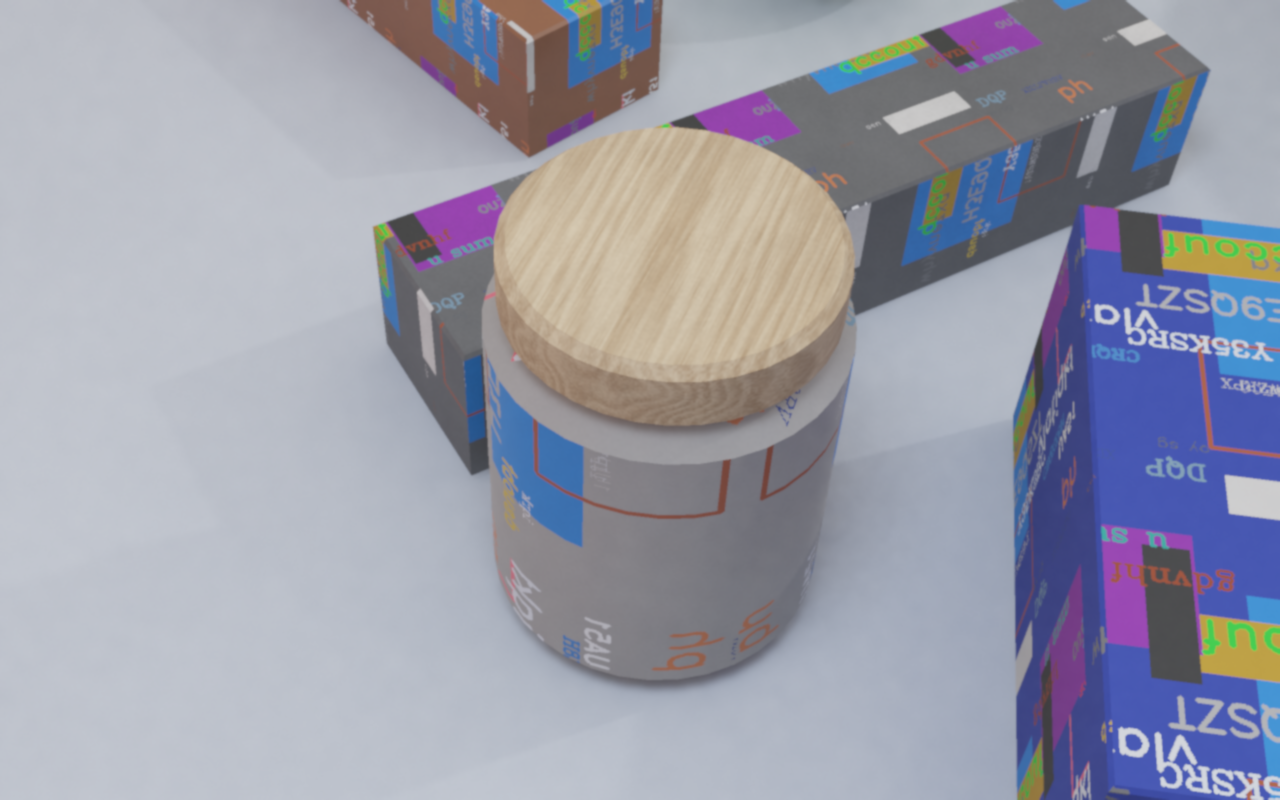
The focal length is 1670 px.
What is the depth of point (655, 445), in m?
0.283
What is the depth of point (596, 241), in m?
0.289
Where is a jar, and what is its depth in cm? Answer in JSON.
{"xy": [664, 397], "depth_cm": 27.4}
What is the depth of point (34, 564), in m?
0.356
